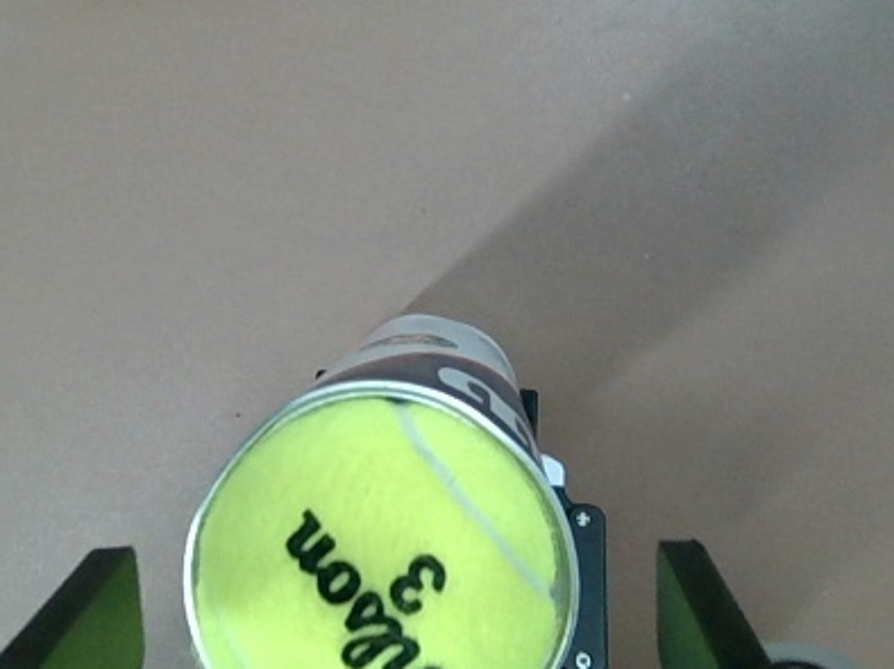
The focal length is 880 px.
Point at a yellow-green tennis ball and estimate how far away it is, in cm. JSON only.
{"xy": [380, 593], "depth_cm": 16.0}
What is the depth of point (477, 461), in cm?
16.0
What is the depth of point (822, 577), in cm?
37.2
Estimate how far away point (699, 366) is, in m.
0.372
